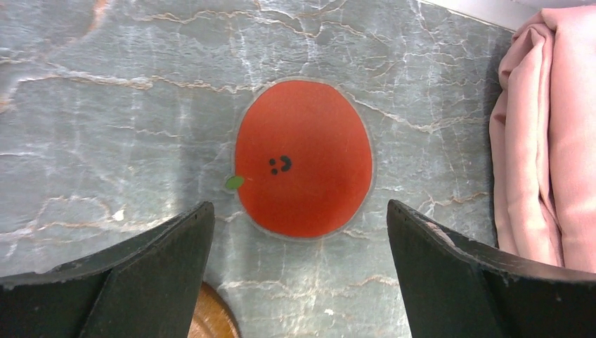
What is the distance between the camera and the pink cloth at pixel (542,117)? Roughly is fine.
=> 15 cm
What is the distance between the camera and the ringed brown coaster at pixel (214,324)? Roughly is fine.
=> 15 cm
What is the lateral distance, with direction, from the gripper tips to the pink cloth at pixel (542,117)? Roughly is fine.
=> 12 cm to the right
